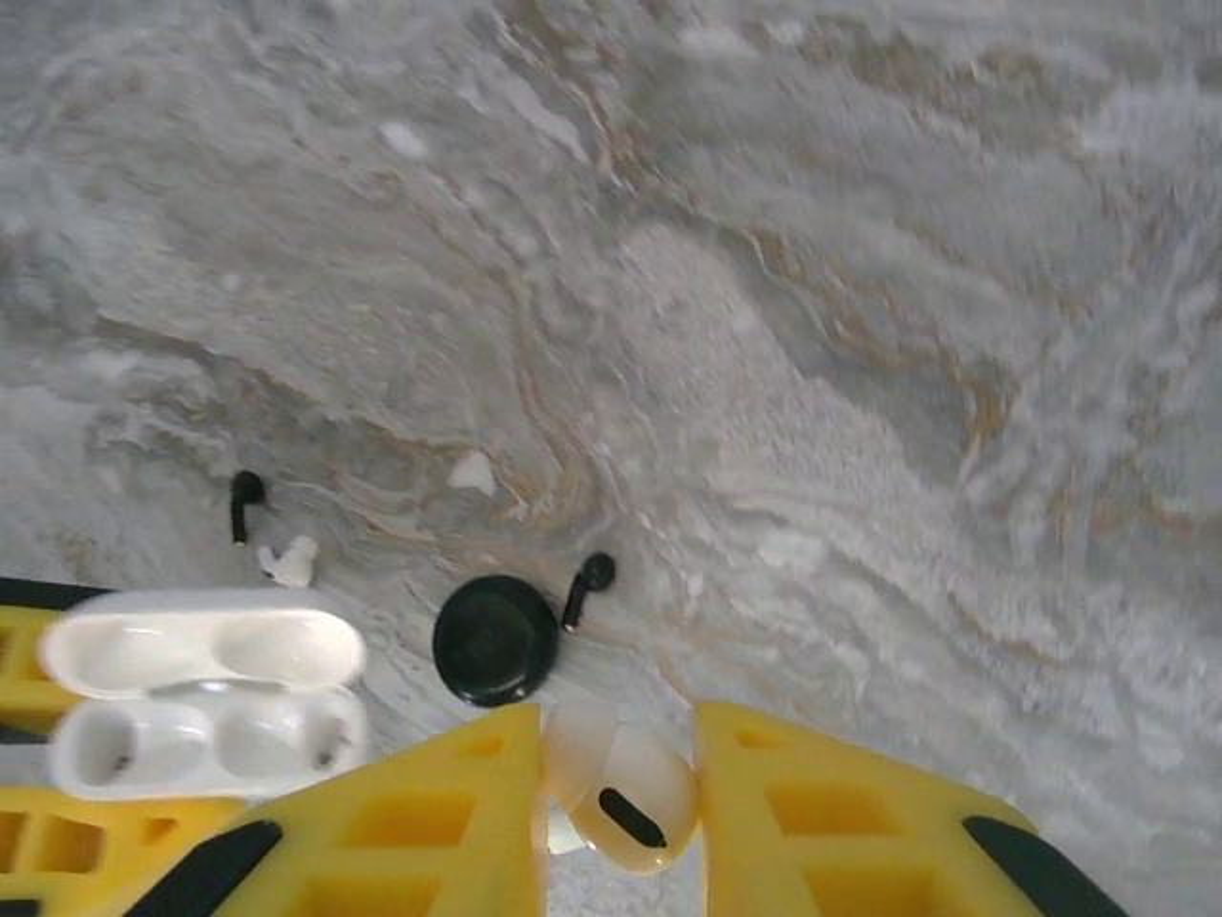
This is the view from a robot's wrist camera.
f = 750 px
When carrying the charging case located at (214, 688) past obstacles, does the arm need less clearance than with the tiny white plastic earbud located at (621, 784)?
no
Would the charging case located at (214, 688) sit on the left once the photo is rotated through 180 degrees?
no
Lit by the same flash from equal distance, which of the tiny white plastic earbud located at (621, 784) or the charging case located at (214, 688) would block less of the light?
the tiny white plastic earbud
